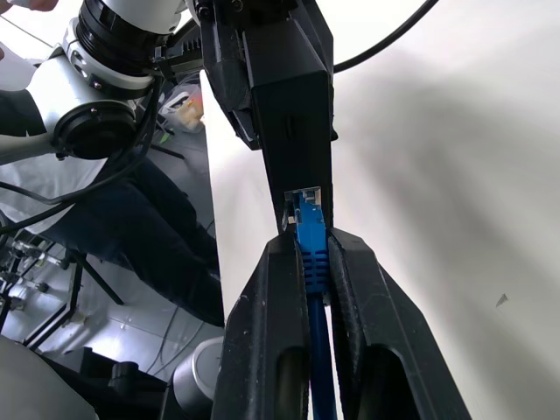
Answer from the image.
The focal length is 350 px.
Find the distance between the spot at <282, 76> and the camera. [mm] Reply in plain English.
87 millimetres, roughly.
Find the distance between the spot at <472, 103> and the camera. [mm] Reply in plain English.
233 millimetres, roughly.
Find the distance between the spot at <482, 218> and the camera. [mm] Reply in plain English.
187 millimetres, roughly.
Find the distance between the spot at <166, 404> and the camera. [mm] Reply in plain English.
362 millimetres, roughly.
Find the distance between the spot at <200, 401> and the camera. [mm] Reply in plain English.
356 millimetres, roughly.
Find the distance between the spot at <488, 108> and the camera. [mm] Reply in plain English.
223 millimetres, roughly.
